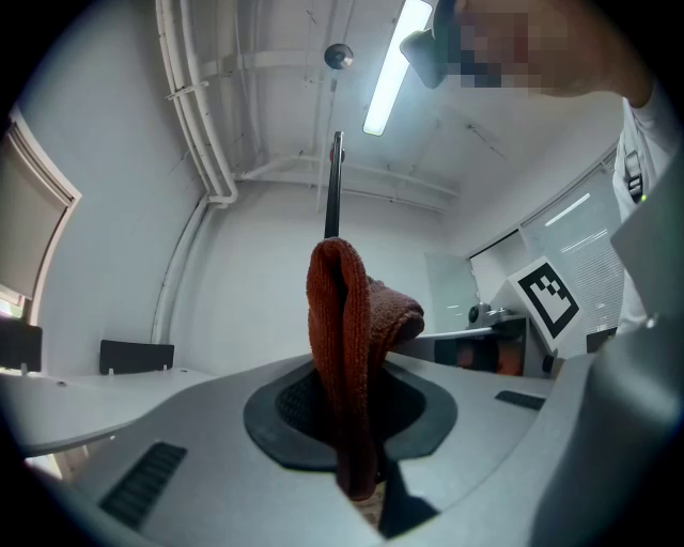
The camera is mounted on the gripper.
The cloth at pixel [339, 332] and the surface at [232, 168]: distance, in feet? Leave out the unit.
9
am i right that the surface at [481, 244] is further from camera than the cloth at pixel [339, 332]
yes
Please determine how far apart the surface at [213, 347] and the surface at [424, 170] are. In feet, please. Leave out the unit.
12
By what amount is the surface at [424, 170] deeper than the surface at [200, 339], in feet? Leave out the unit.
2
